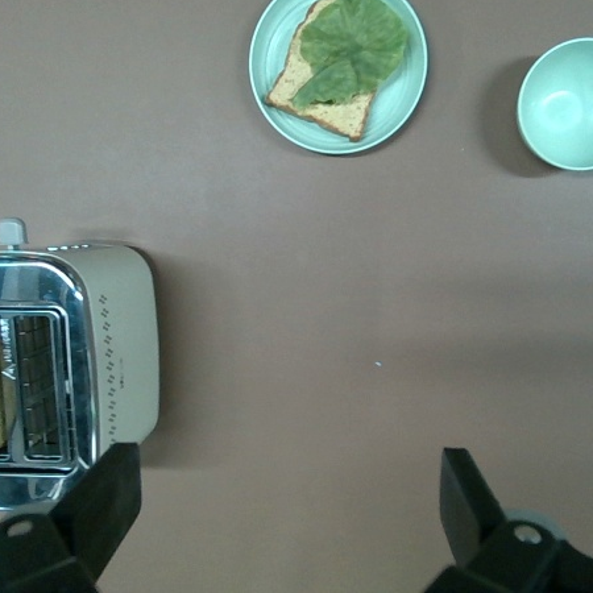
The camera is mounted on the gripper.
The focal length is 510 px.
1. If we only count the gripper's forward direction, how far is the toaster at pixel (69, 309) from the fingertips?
Approx. 0.293 meters.
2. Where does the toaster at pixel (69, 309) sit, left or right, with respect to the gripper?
Left, I think.
